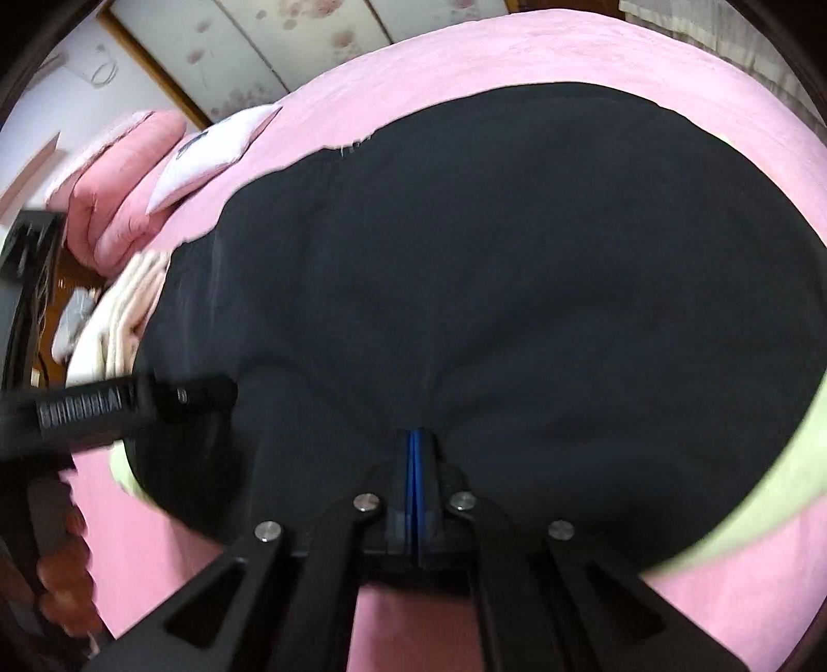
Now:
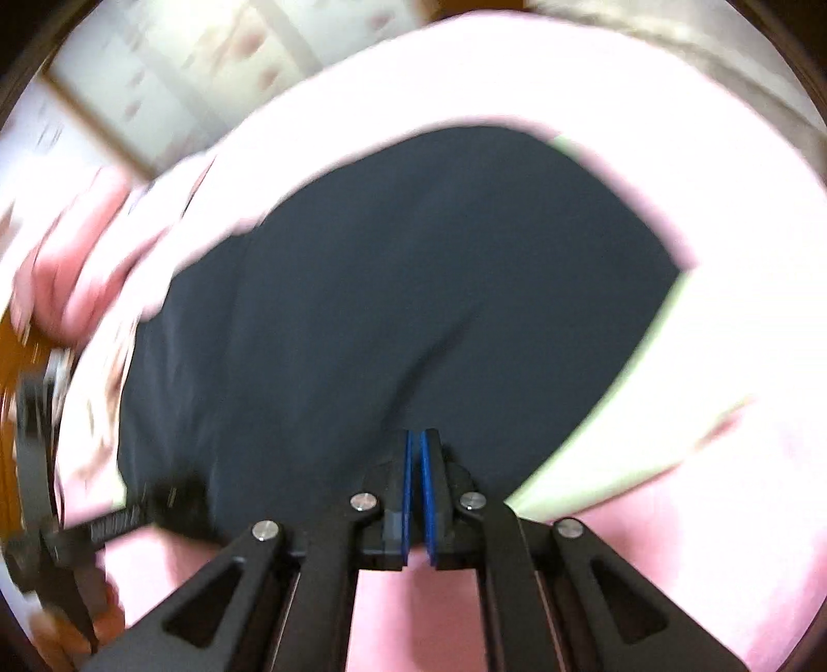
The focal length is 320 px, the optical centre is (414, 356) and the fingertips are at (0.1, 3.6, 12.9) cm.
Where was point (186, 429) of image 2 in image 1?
[218, 371]
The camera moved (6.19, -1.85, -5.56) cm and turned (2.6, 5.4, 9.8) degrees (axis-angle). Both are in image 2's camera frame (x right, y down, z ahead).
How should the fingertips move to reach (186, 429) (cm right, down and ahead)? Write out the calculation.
Match in image 1: (218, 371)
Lens distortion: too large to triangulate
Depth ~ 19.2 cm
Right of the camera ~ -17.3 cm
Down from the camera ~ 5.6 cm
From the fingertips = (right, down, depth) - fingertips = (-17.3, 5.6, 19.2) - (0.1, 3.6, 12.9) = (-17.4, 2.0, 6.3) cm
Would the fingertips close on that exact spot? no
